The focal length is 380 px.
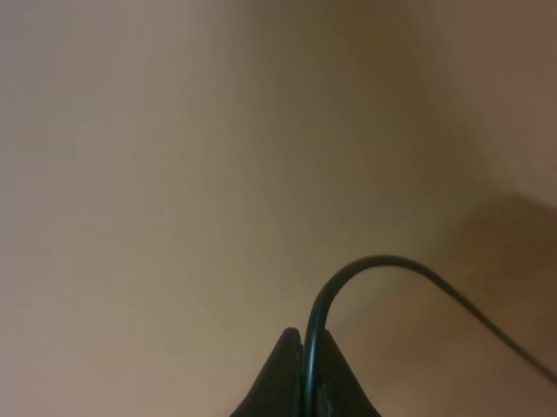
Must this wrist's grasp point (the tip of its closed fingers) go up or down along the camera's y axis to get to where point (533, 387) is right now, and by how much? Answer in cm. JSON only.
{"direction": "down", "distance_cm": 17.5}

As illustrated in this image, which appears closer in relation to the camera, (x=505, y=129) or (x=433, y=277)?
(x=505, y=129)

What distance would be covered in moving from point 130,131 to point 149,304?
25.7cm

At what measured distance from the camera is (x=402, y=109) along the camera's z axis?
0.520 meters

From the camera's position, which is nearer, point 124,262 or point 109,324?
point 124,262

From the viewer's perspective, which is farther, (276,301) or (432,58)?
(276,301)

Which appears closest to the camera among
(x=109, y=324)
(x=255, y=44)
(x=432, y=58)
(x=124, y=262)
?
(x=255, y=44)

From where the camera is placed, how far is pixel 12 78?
435mm

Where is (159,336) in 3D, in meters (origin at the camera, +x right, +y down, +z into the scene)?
(-0.183, 0.199, 0.600)

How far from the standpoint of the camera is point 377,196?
571 millimetres

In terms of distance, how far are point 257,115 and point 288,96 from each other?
4.7 centimetres

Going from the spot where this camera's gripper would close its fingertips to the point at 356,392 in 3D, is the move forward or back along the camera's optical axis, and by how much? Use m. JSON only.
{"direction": "back", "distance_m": 0.034}

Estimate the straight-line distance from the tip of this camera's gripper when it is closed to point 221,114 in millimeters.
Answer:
426

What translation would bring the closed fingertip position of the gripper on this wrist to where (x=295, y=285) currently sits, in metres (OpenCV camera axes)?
(0.021, 0.090, 0.515)

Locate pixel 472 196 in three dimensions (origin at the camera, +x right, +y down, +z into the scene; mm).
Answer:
(325, -20, 601)

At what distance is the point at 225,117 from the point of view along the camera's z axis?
486mm

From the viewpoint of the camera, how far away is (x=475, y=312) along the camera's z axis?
521 millimetres

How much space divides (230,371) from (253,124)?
1.394 feet

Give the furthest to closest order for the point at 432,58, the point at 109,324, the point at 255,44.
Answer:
the point at 109,324
the point at 432,58
the point at 255,44

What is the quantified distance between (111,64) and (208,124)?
0.409 ft

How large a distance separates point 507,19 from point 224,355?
61.0 centimetres

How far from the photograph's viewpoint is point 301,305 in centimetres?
62.7

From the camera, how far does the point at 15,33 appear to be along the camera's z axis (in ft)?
1.381

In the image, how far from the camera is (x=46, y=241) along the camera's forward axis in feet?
1.677

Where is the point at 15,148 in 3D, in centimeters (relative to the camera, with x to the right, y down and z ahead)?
(-30.6, -7.0, 46.2)

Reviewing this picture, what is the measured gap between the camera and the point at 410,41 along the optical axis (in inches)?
18.97

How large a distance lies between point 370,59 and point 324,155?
0.463 feet
